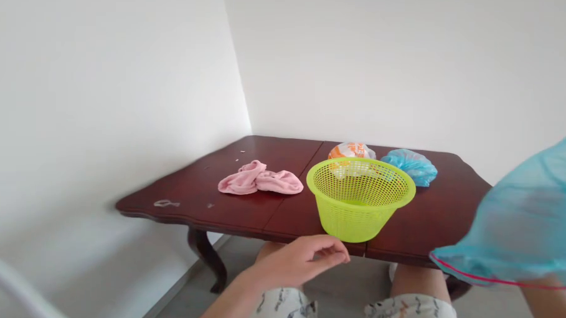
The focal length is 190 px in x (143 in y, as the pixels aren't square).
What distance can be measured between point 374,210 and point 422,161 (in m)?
0.505

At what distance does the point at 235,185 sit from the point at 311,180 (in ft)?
1.280

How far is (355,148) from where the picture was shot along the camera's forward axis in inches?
30.78

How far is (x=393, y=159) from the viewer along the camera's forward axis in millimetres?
685

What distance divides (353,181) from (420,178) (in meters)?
0.459

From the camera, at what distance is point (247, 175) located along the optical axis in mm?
757

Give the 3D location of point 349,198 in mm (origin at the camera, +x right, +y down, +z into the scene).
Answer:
(137, 110, 387)

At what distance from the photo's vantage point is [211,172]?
0.974 metres

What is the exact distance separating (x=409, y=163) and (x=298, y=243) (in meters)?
0.595

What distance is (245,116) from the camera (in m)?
1.330

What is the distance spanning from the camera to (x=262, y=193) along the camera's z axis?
2.443 ft

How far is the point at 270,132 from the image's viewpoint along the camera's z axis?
1386mm

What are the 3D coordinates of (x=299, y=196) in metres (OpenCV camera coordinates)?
(0.061, 0.178, 0.704)

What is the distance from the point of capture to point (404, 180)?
1.366 feet

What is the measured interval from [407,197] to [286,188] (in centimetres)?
42.9

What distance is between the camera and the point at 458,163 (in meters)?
0.837

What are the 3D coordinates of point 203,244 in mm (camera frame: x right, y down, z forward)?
(-305, 455, 899)
